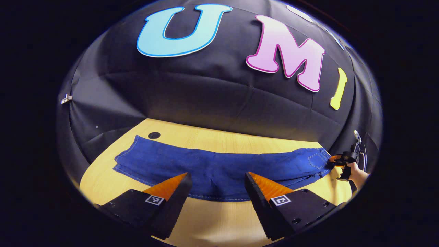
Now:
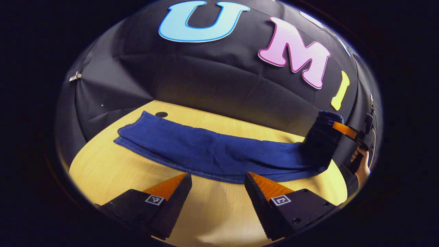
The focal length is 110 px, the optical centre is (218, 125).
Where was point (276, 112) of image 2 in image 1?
[272, 121]
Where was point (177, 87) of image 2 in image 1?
[166, 105]
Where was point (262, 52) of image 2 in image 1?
[250, 59]
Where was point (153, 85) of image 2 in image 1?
[143, 104]
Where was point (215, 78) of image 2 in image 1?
[203, 93]
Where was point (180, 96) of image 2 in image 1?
[171, 114]
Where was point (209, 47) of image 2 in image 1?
[191, 59]
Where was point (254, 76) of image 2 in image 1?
[245, 87]
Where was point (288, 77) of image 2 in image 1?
[283, 84]
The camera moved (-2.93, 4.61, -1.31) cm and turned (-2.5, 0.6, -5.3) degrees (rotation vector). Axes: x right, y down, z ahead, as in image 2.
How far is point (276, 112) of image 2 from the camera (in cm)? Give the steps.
Same point in image 1: (272, 121)
Lens distortion: too large to triangulate
Depth ≈ 39.3 cm
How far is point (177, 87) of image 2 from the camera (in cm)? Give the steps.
Same point in image 1: (166, 105)
Lens distortion: too large to triangulate
Depth ≈ 36.6 cm
